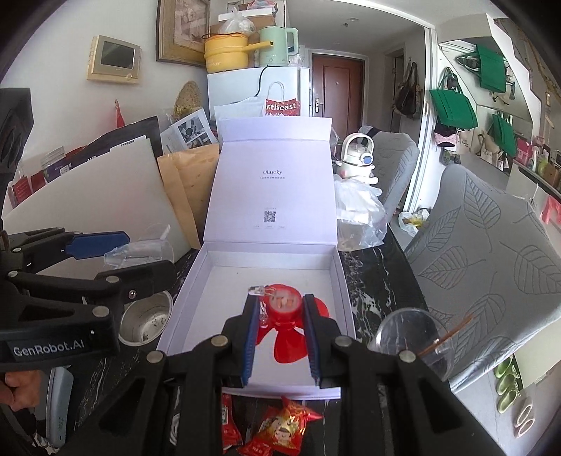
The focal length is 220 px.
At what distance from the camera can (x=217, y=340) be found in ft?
0.252

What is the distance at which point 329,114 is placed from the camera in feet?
11.025

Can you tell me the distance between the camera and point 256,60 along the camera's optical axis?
31.94 inches

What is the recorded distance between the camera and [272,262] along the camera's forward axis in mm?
373

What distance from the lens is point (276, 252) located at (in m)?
0.360

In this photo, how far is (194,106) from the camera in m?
0.668

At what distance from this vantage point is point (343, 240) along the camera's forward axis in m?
0.393

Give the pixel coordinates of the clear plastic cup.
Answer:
(410,336)

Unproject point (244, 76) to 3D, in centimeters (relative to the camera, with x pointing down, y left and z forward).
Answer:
(-80.6, 16.7, 81.1)

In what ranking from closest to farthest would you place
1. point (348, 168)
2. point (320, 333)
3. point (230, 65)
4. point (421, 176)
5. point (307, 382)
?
1. point (320, 333)
2. point (307, 382)
3. point (348, 168)
4. point (230, 65)
5. point (421, 176)

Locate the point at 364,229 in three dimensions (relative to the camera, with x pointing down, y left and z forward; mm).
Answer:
(-23, -155, 367)

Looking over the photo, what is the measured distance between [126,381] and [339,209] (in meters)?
0.368

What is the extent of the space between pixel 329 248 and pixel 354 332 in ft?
0.517

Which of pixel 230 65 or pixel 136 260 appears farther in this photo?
pixel 230 65

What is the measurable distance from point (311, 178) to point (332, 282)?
189 millimetres

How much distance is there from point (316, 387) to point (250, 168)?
36.9cm

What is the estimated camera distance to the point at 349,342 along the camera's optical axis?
0.075m
